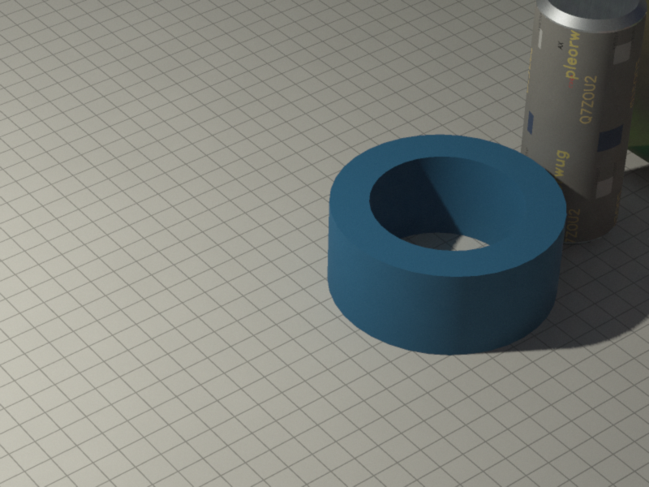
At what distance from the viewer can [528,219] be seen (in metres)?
0.919

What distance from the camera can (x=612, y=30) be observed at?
0.900 meters

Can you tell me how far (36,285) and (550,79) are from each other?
271 millimetres

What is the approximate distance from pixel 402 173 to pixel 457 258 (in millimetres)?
79

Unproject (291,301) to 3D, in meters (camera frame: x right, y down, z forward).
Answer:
(-0.016, 0.028, 0.943)

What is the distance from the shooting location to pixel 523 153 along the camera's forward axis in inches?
38.11

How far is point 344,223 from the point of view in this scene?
914mm

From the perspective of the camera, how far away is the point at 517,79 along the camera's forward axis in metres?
1.103

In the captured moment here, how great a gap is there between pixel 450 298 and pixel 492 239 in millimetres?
93

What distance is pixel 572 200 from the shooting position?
96.0 centimetres

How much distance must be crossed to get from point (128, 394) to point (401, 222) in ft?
0.582

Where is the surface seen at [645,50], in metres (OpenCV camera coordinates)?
(0.186, -0.112, 1.114)

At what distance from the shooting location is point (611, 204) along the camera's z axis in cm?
97.1

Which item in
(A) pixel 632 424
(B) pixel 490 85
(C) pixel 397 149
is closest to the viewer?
(A) pixel 632 424

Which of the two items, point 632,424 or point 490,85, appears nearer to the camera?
point 632,424

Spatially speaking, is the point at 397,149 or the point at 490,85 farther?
the point at 490,85

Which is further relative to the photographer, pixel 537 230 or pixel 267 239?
pixel 267 239

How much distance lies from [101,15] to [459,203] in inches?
11.46

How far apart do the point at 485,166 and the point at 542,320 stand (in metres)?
0.083

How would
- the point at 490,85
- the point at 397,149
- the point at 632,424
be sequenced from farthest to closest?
the point at 490,85 → the point at 397,149 → the point at 632,424

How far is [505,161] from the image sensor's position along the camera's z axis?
3.139 feet

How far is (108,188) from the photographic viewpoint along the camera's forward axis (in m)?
1.013

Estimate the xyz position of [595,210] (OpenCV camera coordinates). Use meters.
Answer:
(0.136, -0.017, 0.966)
